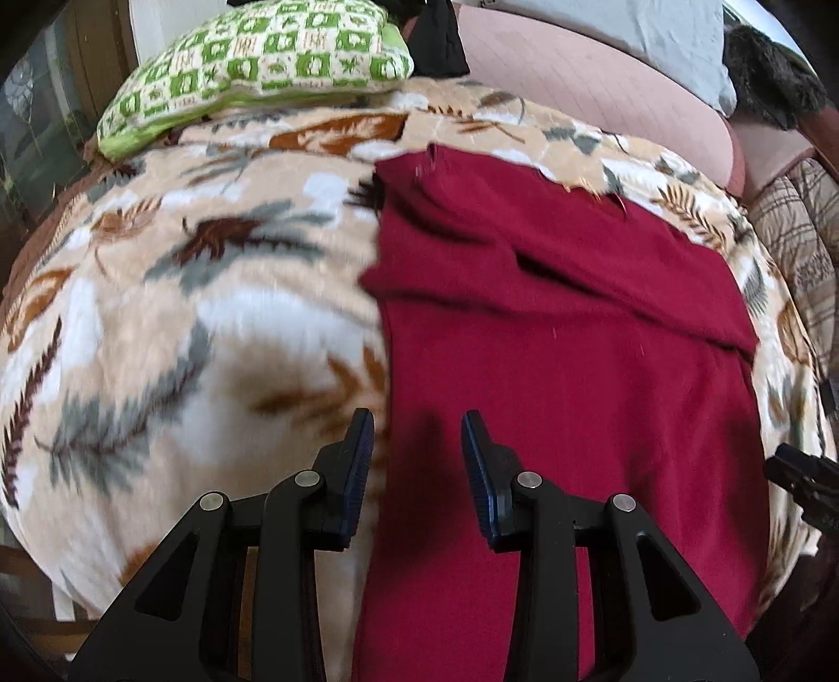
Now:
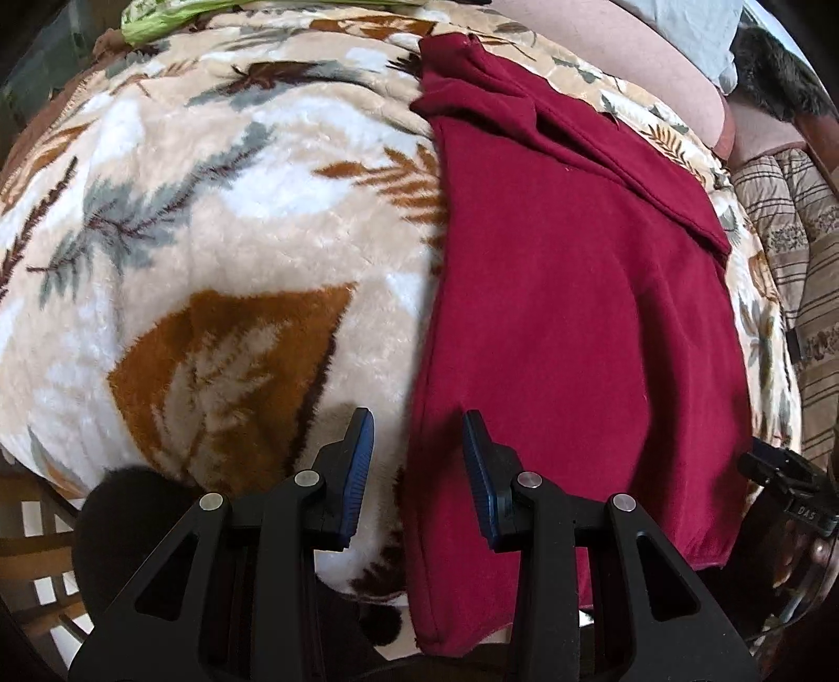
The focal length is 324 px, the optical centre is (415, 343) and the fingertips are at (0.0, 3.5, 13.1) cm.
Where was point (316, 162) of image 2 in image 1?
[252, 394]
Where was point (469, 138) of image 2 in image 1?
[423, 330]
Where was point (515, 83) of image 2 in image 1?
[487, 219]
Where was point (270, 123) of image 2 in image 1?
[211, 326]
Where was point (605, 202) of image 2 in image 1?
[602, 361]
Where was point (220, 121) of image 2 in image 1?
[169, 314]
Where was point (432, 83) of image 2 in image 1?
[385, 240]
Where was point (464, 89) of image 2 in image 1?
[415, 261]
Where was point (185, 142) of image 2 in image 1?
[141, 341]
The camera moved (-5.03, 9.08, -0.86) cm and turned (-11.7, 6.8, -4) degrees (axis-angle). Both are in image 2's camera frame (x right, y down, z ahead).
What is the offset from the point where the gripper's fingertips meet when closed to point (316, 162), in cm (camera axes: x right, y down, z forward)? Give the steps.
Same point in image 1: (252, 394)
Lens distortion: too large to triangulate
Estimated depth ≈ 15.7 cm
Right of the camera ≈ -5.6 cm
Down from the camera ≈ -10.3 cm
From the fingertips = (right, down, depth) − fingertips = (-5.6, -10.3, 15.7) − (0.0, 3.5, 13.1) = (-5.6, -13.8, 2.6) cm
Between the fingers? no
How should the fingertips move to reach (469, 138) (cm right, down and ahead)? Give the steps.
Same point in image 1: (423, 330)
Lens distortion: too large to triangulate
Estimated depth ≈ 18.0 cm
Right of the camera ≈ 3.6 cm
Down from the camera ≈ -13.5 cm
From the fingertips = (right, down, depth) − fingertips = (3.6, -13.5, 18.0) − (0.0, 3.5, 13.1) = (3.6, -17.0, 4.9) cm
Between the fingers? no
